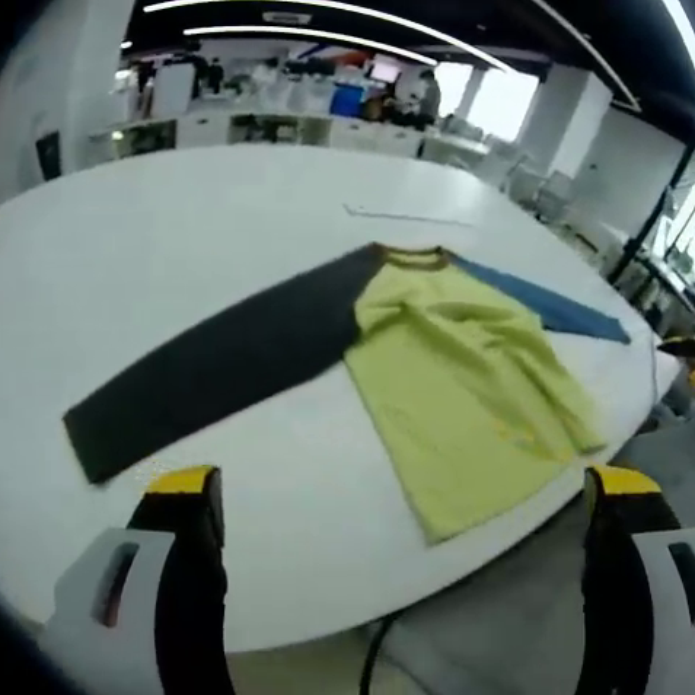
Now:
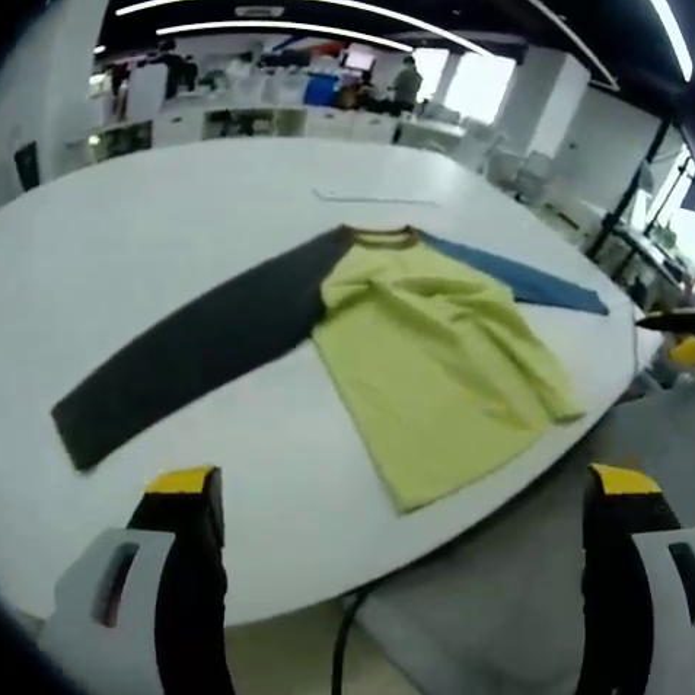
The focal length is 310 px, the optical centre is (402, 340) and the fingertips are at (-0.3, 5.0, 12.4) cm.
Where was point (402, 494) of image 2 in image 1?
[432, 524]
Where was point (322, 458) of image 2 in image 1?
[352, 485]
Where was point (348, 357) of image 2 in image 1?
[381, 382]
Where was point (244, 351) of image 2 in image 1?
[274, 372]
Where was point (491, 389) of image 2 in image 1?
[521, 419]
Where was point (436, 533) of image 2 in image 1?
[463, 563]
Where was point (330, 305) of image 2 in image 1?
[364, 327]
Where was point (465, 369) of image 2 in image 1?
[496, 398]
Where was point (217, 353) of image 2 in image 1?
[245, 370]
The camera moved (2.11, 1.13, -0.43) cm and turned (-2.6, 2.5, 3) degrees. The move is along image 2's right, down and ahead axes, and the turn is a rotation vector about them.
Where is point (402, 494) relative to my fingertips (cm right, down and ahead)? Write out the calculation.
Same point in image 1: (432, 524)
Lens distortion: too large to triangulate
Depth by eye ≈ 21.6 cm
Right of the camera ≈ 0.0 cm
Down from the camera ≈ 11.8 cm
From the fingertips = (right, down, depth) - fingertips = (0.0, 11.8, 21.6) - (-0.3, 5.0, 12.4) = (0.3, 6.8, 9.2) cm
Between the fingers? no
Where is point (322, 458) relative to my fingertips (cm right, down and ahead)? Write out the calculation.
Same point in image 1: (352, 485)
Lens distortion: too large to triangulate
Depth by eye ≈ 22.1 cm
Right of the camera ≈ -6.1 cm
Down from the camera ≈ 9.1 cm
From the fingertips = (right, down, depth) - fingertips = (-6.1, 9.1, 22.1) - (-0.3, 5.0, 12.4) = (-5.8, 4.1, 9.7) cm
Between the fingers? no
